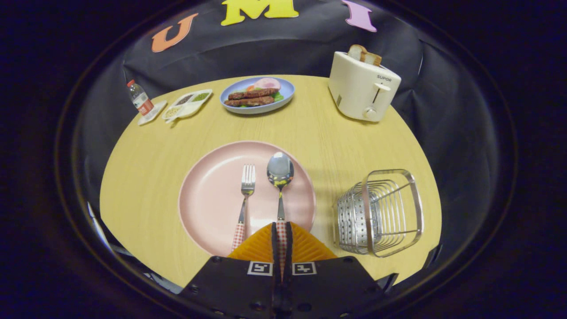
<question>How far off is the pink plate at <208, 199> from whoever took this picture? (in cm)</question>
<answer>Maybe 19.2cm.</answer>
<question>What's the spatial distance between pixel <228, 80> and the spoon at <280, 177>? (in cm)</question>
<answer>Approximately 52.9cm.</answer>
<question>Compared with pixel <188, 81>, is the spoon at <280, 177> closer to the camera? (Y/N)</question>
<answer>Y</answer>
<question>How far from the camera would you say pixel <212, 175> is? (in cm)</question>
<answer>About 21.4cm from the camera.</answer>
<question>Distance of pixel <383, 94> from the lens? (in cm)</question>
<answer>Estimated at 21.7cm.</answer>
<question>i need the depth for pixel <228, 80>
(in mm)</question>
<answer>The camera is 447mm from pixel <228, 80>.</answer>
